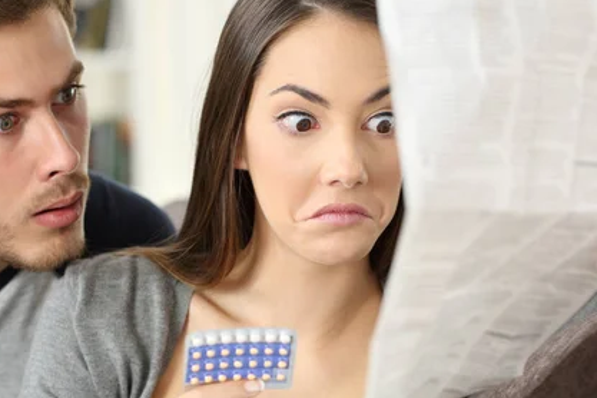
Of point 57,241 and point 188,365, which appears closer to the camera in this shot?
point 188,365

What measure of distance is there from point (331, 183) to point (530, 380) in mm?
309

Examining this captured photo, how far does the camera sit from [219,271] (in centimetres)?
137

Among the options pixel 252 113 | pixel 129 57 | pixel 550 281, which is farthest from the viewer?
pixel 129 57

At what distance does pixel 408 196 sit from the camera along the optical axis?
81cm

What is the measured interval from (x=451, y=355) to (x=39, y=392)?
0.57 m

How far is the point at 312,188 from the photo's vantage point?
1.18 metres

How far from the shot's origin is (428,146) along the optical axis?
2.68ft

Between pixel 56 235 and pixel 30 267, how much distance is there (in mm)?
63

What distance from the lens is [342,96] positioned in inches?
45.9

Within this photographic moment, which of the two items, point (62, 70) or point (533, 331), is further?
point (62, 70)

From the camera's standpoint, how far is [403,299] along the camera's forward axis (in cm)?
84

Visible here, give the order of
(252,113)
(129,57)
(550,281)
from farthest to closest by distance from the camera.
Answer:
(129,57)
(252,113)
(550,281)

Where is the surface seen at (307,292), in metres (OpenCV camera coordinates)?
(0.01, 0.11, 1.36)

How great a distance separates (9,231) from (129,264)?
24cm

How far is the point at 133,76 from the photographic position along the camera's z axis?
4303 mm

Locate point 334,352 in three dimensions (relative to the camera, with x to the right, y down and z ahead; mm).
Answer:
(44, 191, 1380)

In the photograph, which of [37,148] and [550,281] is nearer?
[550,281]

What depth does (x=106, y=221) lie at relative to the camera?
5.71 ft

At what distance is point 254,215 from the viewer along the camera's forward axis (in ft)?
4.61

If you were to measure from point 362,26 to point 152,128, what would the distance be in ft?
10.1

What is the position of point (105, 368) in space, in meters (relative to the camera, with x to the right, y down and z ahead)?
(-0.23, 0.20, 1.29)

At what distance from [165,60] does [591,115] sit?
11.2 feet
